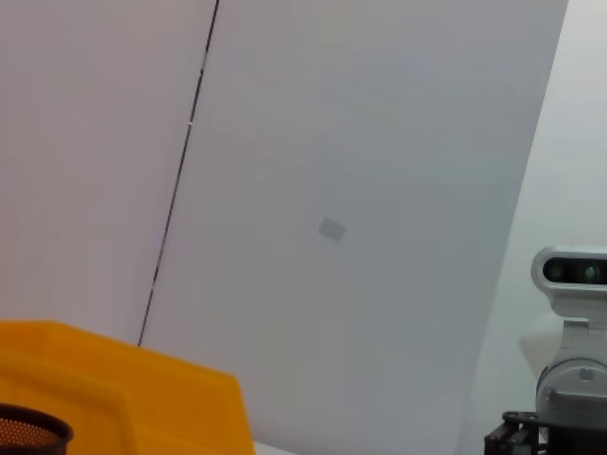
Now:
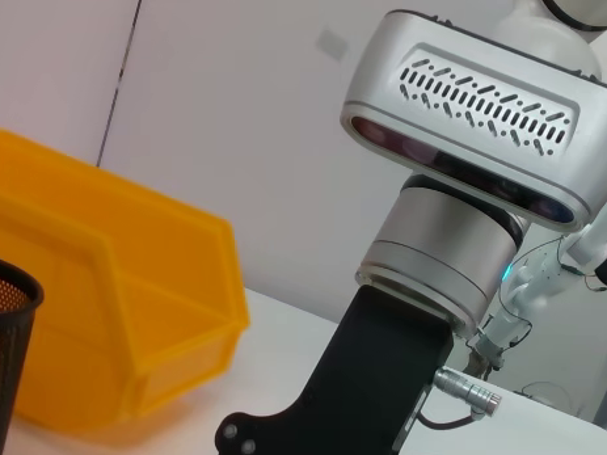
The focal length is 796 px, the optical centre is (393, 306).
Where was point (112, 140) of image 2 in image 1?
[150, 327]
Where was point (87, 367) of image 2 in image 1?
out of view
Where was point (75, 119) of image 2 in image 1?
[117, 311]
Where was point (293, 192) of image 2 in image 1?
[307, 356]
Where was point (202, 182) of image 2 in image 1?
[228, 355]
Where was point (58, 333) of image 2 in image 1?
out of view
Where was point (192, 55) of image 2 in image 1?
[215, 250]
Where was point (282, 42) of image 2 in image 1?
[290, 231]
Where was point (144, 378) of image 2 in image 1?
out of view
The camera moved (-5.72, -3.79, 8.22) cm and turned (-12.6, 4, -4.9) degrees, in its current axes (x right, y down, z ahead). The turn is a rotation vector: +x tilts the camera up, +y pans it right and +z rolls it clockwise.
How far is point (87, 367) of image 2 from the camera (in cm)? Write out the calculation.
Same point in image 1: out of view, so can't triangulate
Depth ≈ 42.1 cm
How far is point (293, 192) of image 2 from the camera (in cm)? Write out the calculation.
Same point in image 1: (307, 356)
Lens distortion: small
Without the rotation = (307, 356) rotated by (12.6, -4, 4.9) degrees = (252, 169)
Shift in x = 252 - 293 = -41 px
Pixels from centre = 252 - 393 = -141 px
Depth = (focal length · move right - pixels from centre · move ahead) / shift = (796 · (-5.72) - (-141) · 8.22) / (-41) = (-4553.12 - (-1159.02)) / (-41) = -3394.1 / (-41) = 82.8 cm
